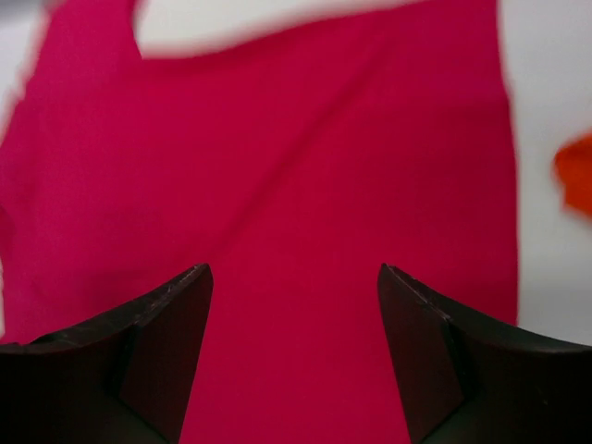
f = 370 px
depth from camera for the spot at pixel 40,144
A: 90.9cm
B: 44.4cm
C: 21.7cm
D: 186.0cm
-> B
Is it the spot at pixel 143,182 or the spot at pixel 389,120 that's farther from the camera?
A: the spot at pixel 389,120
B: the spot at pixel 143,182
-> B
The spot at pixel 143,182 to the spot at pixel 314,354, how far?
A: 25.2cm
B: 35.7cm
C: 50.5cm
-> A
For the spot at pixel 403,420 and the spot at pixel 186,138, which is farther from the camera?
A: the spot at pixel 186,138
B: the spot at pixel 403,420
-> A
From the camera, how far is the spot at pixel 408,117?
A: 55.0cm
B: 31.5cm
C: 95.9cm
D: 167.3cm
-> B
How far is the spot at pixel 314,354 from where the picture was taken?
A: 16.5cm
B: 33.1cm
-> B
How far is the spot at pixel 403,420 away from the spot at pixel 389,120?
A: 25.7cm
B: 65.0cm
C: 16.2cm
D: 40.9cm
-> A
